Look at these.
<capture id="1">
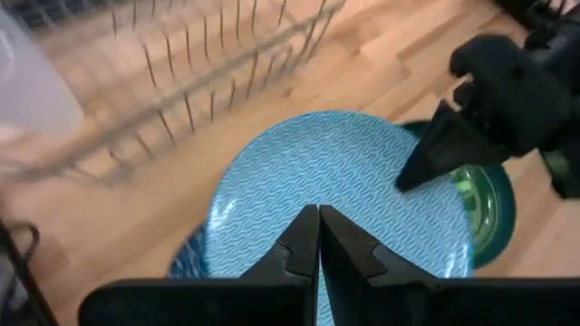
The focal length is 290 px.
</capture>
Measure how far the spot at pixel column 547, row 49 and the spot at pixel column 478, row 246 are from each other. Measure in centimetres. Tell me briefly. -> Around 24.9 cm, point to point.
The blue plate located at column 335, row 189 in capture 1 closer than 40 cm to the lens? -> Yes
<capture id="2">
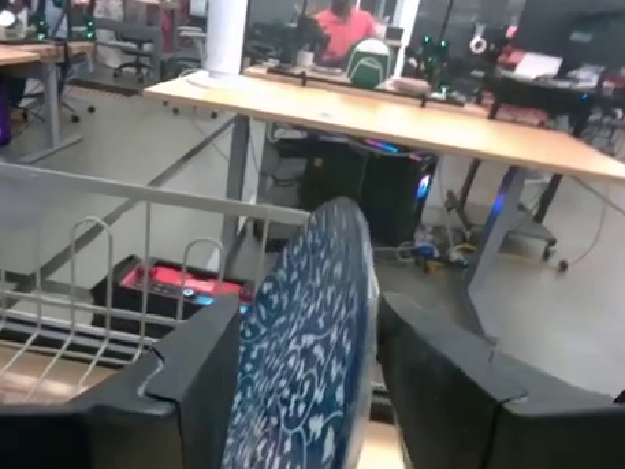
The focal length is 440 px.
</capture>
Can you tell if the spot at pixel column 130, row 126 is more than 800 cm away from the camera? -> No
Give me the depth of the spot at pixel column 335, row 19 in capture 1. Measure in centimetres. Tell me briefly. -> Somewhere near 49.5 cm.
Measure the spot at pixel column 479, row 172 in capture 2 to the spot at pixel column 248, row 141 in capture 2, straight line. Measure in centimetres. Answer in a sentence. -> It comes to 169.5 cm.
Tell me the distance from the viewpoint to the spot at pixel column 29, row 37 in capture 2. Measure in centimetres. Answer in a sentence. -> It's about 259.2 cm away.
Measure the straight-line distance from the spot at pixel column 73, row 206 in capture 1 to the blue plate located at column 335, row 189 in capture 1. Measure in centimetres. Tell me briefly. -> roughly 30.1 cm
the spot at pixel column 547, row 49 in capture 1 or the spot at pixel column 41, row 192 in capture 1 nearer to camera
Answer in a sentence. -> The spot at pixel column 547, row 49 in capture 1 is closest.
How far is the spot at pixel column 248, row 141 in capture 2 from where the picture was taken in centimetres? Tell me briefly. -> Close to 190.0 cm.
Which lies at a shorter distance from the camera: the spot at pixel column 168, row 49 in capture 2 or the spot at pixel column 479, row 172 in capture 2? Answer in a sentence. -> The nearer one is the spot at pixel column 479, row 172 in capture 2.
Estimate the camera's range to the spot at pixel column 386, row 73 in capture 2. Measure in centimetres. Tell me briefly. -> Approximately 222.9 cm.
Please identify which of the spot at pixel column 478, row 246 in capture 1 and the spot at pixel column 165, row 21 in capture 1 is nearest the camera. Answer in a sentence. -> The spot at pixel column 478, row 246 in capture 1 is nearer.
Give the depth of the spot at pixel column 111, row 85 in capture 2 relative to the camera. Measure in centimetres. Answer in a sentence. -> The spot at pixel column 111, row 85 in capture 2 sits about 440.7 cm away.
